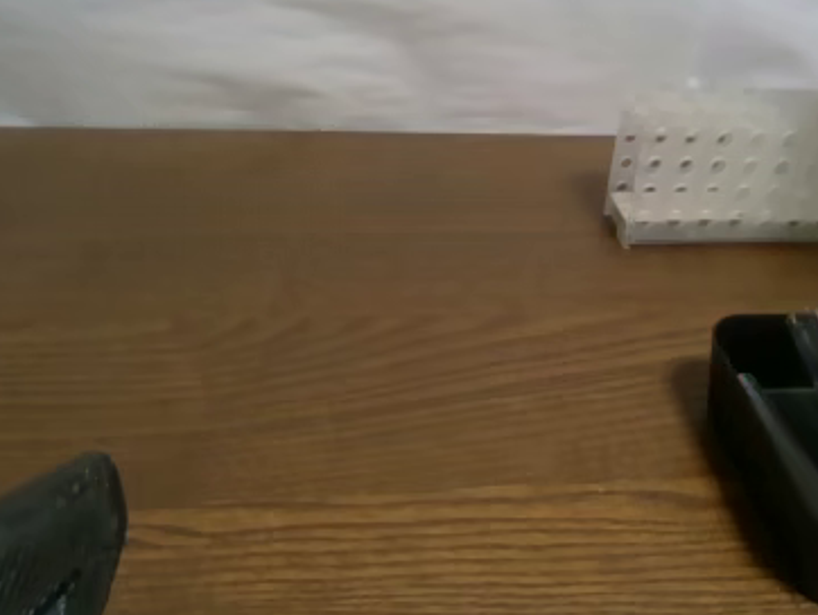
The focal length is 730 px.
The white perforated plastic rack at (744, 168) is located 0.427 metres from the end effector's fingertips.
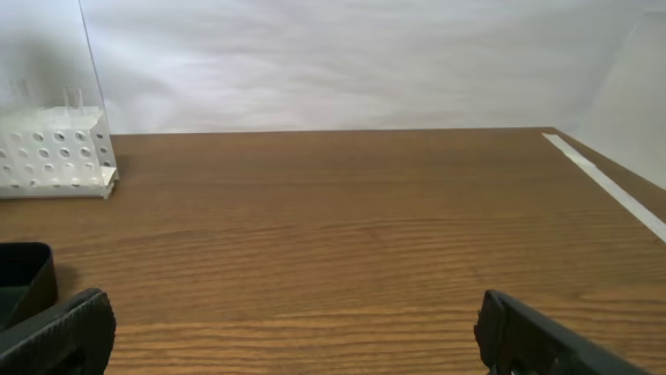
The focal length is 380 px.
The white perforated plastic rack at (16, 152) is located 0.448 metres from the end effector's fingertips.
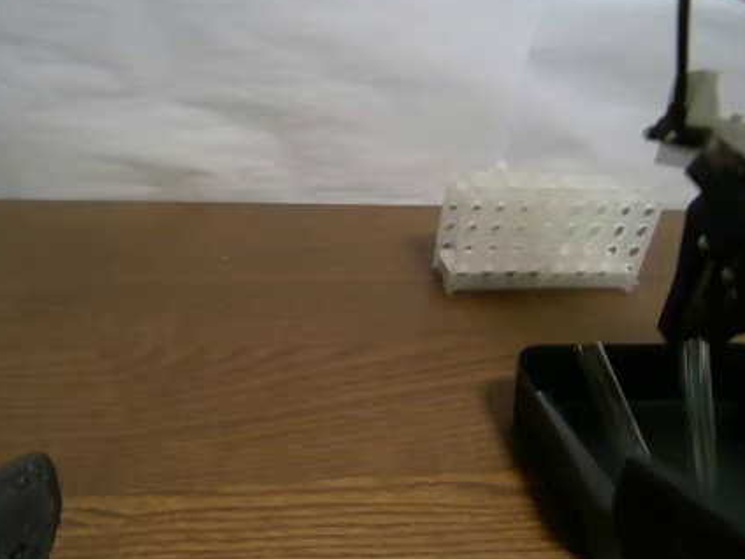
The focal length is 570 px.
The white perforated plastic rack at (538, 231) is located 0.425 metres from the end effector's fingertips.
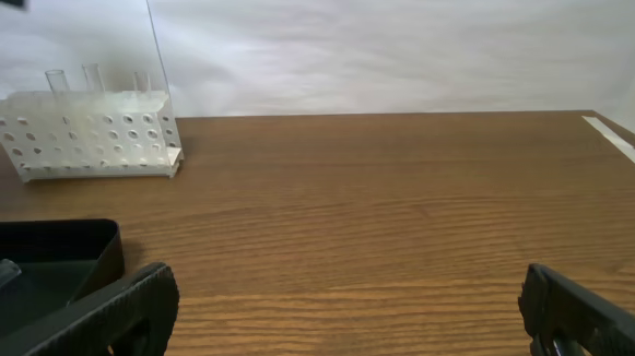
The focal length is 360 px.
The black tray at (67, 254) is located 0.341 metres from the end effector's fingertips.
